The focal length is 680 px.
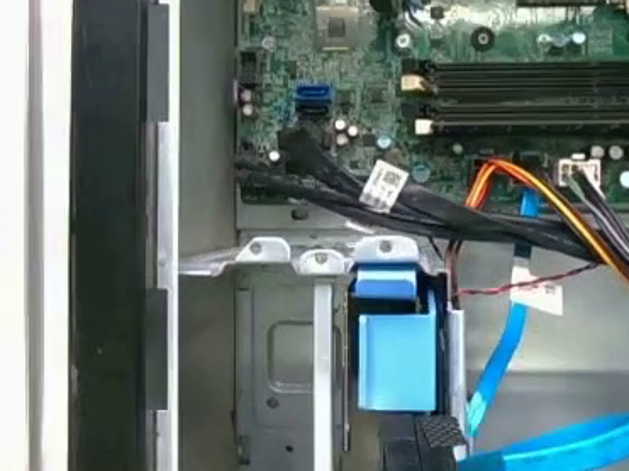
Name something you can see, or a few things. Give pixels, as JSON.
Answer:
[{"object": "blue cable", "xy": [553, 449]}]

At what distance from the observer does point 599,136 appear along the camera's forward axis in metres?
0.303

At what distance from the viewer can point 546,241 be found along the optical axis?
0.263 metres

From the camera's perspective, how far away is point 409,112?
30.2cm

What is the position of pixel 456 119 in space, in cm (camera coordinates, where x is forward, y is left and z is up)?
(30.8, -6.7, 5.4)

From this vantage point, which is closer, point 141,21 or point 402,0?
point 141,21

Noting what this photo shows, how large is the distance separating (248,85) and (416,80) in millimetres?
81

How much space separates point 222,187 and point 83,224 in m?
0.134

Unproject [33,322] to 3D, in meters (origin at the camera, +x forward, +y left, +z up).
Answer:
(0.372, 0.148, -0.045)

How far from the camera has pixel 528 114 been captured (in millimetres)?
304

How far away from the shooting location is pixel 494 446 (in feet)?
1.114

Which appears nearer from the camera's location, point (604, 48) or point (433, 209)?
point (433, 209)

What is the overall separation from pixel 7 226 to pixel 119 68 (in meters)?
0.229

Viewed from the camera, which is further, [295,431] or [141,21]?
[295,431]

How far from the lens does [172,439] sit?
186 millimetres

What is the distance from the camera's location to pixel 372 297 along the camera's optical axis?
18.7cm

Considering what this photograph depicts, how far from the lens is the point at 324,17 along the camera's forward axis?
0.324 m

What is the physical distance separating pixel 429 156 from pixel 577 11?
10.1 centimetres
